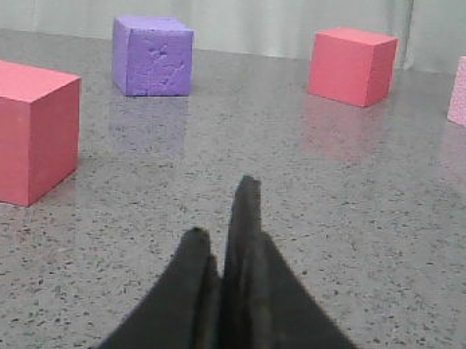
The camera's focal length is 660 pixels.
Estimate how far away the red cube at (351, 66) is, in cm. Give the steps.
Physical size ~ 8.0 cm
Opposite edges: (312, 59), (391, 74)
Size in pixels = sqrt((391 - 312)**2 + (74 - 59)**2) = 80 px
Depth = focal length * physical size / size in pixels = 660 * 8.0 / 80 = 66.0 cm
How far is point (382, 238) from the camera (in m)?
0.372
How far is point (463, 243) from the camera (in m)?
0.375
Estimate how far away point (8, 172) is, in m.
0.359
